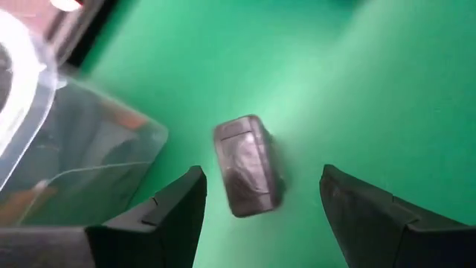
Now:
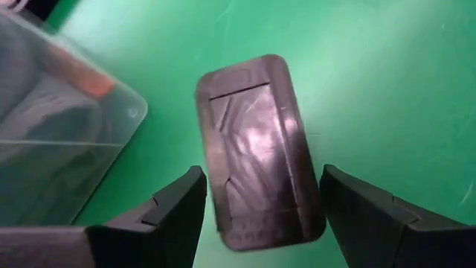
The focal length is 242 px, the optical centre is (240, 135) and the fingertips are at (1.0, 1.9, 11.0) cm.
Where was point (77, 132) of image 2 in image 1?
[125, 156]
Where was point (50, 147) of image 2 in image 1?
[111, 168]
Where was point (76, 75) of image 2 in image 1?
[118, 115]
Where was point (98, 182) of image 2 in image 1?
[134, 188]
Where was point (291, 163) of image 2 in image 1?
[265, 172]
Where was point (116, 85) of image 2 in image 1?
[146, 120]
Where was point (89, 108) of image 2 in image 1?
[132, 139]
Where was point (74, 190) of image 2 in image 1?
[121, 195]
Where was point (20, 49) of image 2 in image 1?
[86, 106]
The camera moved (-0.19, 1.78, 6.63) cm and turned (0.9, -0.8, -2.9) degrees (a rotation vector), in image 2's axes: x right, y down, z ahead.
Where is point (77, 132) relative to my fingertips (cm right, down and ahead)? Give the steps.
In image 1: (125, 156)
Lens distortion: small
Without the rotation = (125, 156) rotated by (-0.9, 0.8, 2.9) degrees = (128, 154)
Disparity in x = 128 - 77 = 51 px
Pixels from centre = 128 - 240 = -112 px
Depth = (focal length × move right - pixels from centre × move ahead) / disparity = (242 × (-0.19) - (-112) × 6.63) / 51 = (-45.98 - (-742.56)) / 51 = 696.58 / 51 = 13.7 cm
Right of the camera = (x - centre x) × depth / focal length = (77 - 240) × 13.7 / 242 = -9.2 cm
Down from the camera = (y - centre y) × depth / focal length = (132 - 135) × 13.7 / 242 = -0.2 cm
From the fingertips = (right, down, depth) - fingertips = (-9.2, -0.2, 13.7) - (1.0, 1.9, 11.0) = (-10.2, -2.1, 2.7) cm
Between the fingers? no
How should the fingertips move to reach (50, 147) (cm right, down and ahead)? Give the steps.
In image 1: (111, 168)
Lens distortion: small
Without the rotation = (111, 168) rotated by (-0.9, 0.8, 2.9) degrees = (113, 165)
Disparity in x = 113 - 50 = 63 px
Pixels from centre = 113 - 240 = -127 px
Depth = (focal length × move right - pixels from centre × move ahead) / disparity = (242 × (-0.19) - (-127) × 6.63) / 63 = (-45.98 - (-842.01)) / 63 = 796.03 / 63 = 12.6 cm
Right of the camera ≈ -10.1 cm
Down from the camera ≈ 0.6 cm
From the fingertips = (right, down, depth) - fingertips = (-10.1, 0.6, 12.6) - (1.0, 1.9, 11.0) = (-11.1, -1.3, 1.6) cm
Between the fingers? no
